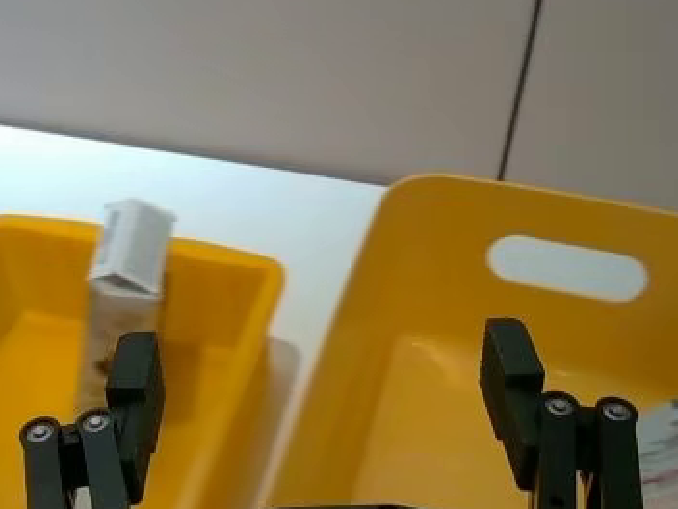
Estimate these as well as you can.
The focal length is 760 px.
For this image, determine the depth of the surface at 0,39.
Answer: 0.582 metres
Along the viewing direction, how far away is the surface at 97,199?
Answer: 0.555 metres
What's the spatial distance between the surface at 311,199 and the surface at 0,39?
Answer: 0.280 metres
